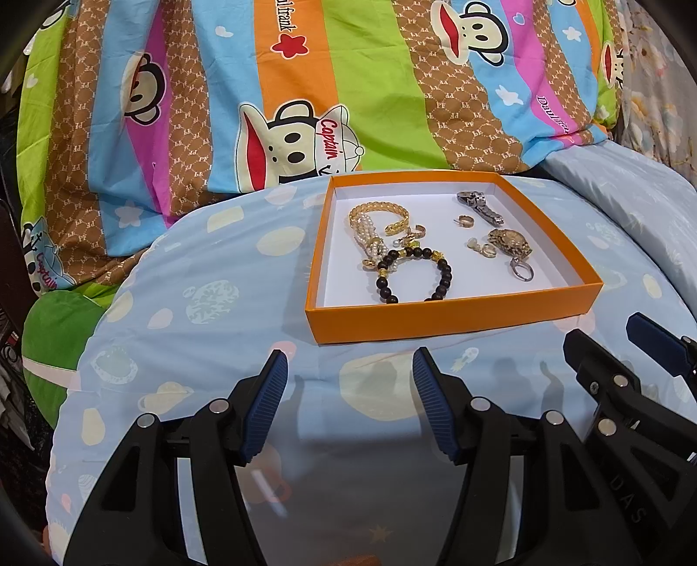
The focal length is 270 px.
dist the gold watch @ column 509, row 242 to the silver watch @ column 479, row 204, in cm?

7.6 cm

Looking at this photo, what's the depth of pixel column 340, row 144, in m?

0.402 m

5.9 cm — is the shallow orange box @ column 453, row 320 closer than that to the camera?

no

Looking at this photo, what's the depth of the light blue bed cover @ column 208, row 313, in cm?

19.2 cm

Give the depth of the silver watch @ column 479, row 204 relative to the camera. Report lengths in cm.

25.6 cm

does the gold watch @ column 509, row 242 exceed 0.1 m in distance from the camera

yes

